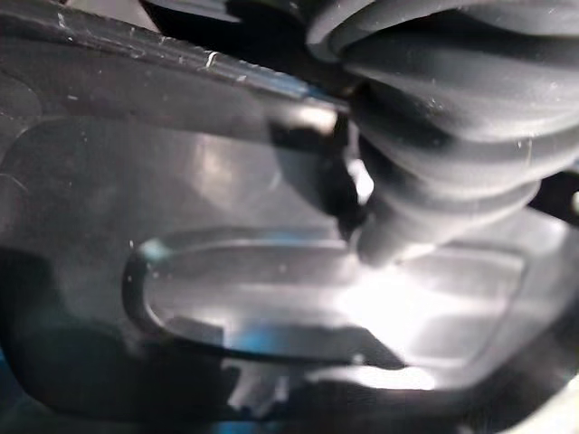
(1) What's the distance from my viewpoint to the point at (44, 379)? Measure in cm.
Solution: 10.4 centimeters
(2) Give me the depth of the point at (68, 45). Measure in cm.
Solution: 6.4 centimeters
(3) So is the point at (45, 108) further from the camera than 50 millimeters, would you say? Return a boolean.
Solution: true
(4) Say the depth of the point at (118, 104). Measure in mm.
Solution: 77 millimeters
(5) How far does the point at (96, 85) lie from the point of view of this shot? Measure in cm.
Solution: 7.2 centimeters
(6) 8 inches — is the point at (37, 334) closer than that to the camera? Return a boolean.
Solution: true
